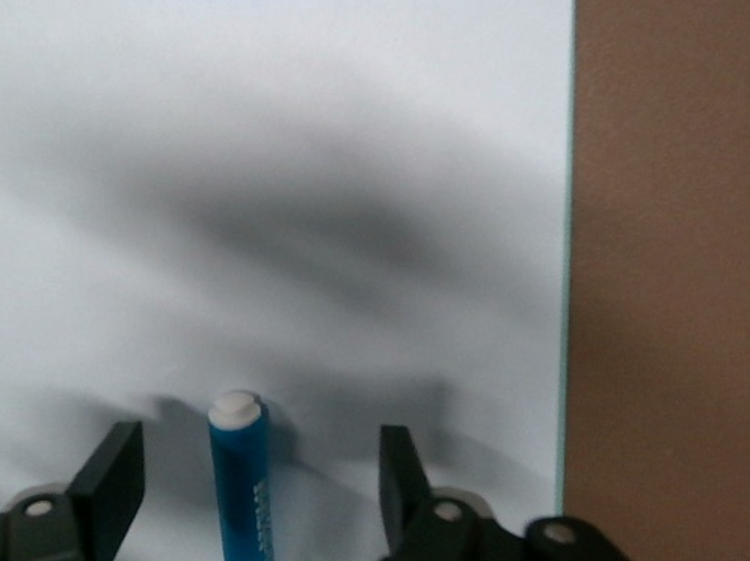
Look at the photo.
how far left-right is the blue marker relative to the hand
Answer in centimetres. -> left by 0.6
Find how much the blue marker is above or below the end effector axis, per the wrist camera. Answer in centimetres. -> down by 1.4
